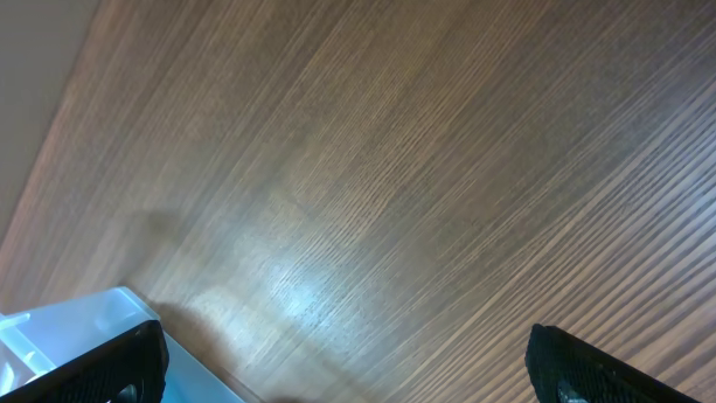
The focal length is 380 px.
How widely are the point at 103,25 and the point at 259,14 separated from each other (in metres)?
0.197

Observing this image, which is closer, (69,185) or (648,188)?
(648,188)

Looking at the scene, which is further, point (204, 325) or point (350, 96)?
point (204, 325)

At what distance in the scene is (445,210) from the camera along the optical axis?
1.071 feet

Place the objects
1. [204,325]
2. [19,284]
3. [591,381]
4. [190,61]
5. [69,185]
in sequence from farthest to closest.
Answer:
[19,284], [69,185], [204,325], [190,61], [591,381]

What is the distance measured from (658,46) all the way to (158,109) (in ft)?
1.473

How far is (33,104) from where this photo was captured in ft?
1.503

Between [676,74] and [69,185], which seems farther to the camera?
[69,185]

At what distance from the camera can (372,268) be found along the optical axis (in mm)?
353

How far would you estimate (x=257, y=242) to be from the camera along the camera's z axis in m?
0.387

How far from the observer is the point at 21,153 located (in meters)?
0.475

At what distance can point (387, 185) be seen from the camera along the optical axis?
33.9 centimetres

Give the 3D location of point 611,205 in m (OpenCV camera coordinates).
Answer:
(0.194, 0.003, 0.289)

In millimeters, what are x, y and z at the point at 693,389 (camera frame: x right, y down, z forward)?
(256, 144, 288)

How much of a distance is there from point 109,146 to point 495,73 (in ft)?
1.370

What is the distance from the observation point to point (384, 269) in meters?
0.350

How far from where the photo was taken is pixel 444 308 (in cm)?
33.7

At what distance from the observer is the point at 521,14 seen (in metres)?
0.290

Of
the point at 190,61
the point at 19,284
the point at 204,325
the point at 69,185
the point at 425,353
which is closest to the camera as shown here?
the point at 425,353

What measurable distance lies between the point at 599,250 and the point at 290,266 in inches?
10.70

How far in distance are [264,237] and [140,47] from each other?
0.244 meters

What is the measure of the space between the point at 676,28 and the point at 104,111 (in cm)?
53.7

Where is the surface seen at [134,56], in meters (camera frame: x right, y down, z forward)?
(-0.240, -0.156, 0.404)
